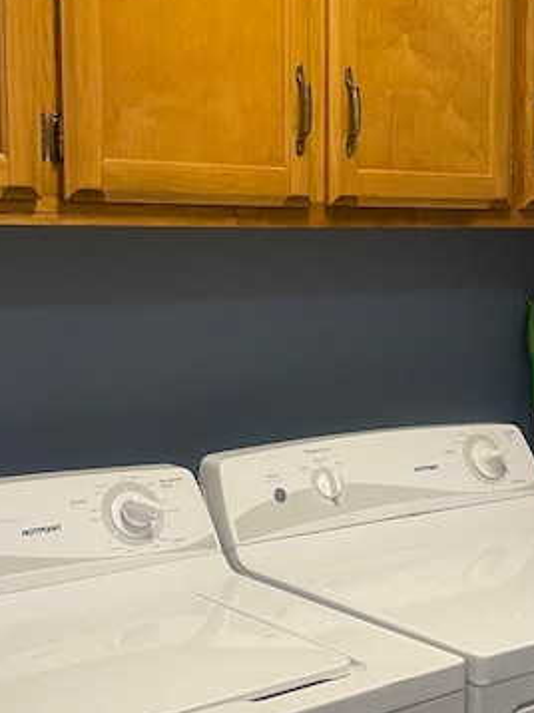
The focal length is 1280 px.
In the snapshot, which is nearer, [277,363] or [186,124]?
[186,124]

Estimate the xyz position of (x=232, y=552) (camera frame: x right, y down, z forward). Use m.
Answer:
(-0.05, 0.29, 1.90)

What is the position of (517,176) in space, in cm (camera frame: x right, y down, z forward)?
(42, -30, 212)

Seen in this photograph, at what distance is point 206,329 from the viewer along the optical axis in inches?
86.8

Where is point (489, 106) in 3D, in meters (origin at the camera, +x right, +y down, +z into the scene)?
(0.36, -0.41, 2.06)

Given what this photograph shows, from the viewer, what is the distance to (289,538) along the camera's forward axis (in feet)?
6.40

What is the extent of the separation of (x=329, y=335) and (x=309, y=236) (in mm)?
190

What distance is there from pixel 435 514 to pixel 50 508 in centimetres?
68

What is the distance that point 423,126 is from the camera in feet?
6.50

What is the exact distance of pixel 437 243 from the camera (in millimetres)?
2508

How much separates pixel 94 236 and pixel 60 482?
46 cm

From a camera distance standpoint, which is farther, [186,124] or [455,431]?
[455,431]

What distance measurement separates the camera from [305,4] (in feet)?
5.98

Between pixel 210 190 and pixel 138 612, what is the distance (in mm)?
570

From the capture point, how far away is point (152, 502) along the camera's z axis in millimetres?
1833

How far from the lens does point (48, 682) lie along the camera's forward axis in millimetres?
1439

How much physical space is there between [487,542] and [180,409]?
56 centimetres

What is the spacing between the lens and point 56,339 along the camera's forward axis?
204 centimetres

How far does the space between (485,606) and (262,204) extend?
64 cm

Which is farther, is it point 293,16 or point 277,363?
point 277,363

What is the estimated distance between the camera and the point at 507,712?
1529 millimetres
